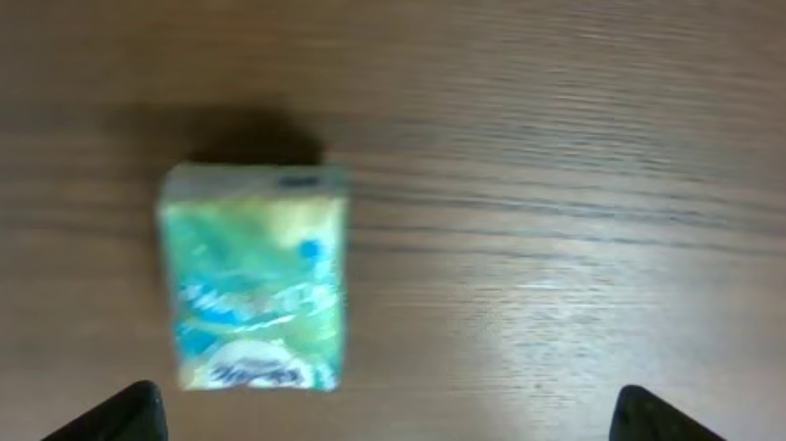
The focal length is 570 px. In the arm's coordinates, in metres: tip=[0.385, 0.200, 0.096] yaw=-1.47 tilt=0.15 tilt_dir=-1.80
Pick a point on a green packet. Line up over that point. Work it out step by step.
Green packet: pixel (252, 219)
Going straight down, the gripper lands at: (347, 196)
Gap right in the image ≈ -0.027 m
Gap up in the image ≈ 0.000 m
Image right, in the arm's axes = (cos(yaw), sin(yaw)) = (cos(-1.47), sin(-1.47)) = (0.101, -0.995)
Image up, in the arm's axes = (-sin(yaw), cos(yaw)) = (0.995, 0.101)
Move = gap right × image right + gap up × image up = -0.027 × (0.101, -0.995) + 0.000 × (0.995, 0.101) = (-0.003, 0.027) m
New position = tip + move = (0.385, 0.200) + (-0.003, 0.027) = (0.382, 0.227) m
Length of the move = √((-0.003)² + 0.027²) = 0.027 m
Lined up already (within 0.02 m)? 0.027 ≥ 0.02, so no
